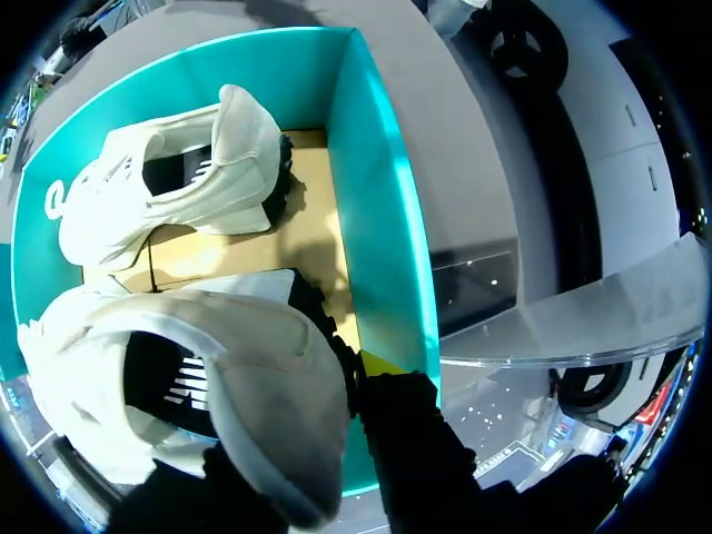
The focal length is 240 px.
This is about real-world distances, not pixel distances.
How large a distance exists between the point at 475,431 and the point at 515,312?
0.21 m

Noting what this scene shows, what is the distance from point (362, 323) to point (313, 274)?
0.07 metres

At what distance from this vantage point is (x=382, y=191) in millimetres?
121

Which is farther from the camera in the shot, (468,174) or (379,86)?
(468,174)

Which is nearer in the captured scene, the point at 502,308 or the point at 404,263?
the point at 404,263

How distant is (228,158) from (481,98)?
1.448ft

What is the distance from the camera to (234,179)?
125mm

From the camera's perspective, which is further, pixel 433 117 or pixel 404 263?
pixel 433 117

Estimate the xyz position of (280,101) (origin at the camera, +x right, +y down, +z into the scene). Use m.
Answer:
(-0.059, -0.145, 0.165)

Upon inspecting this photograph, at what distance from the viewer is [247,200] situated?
0.508ft

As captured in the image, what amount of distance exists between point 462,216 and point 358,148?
191mm

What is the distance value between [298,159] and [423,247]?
0.18 m

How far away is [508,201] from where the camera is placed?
297 millimetres

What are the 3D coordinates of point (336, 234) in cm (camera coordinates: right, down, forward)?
(-1.1, -3.1, 23.1)

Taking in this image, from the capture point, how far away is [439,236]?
0.866 feet

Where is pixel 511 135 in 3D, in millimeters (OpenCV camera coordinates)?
(306, -246, 311)

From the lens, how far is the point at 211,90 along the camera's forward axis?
12.2cm

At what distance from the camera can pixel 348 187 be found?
182 millimetres

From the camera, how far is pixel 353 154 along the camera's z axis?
0.508ft

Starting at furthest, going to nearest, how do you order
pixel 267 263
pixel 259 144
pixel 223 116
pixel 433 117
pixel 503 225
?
pixel 503 225, pixel 433 117, pixel 267 263, pixel 259 144, pixel 223 116

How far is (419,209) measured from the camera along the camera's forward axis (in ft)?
0.33

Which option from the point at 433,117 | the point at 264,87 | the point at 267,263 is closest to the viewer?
the point at 264,87
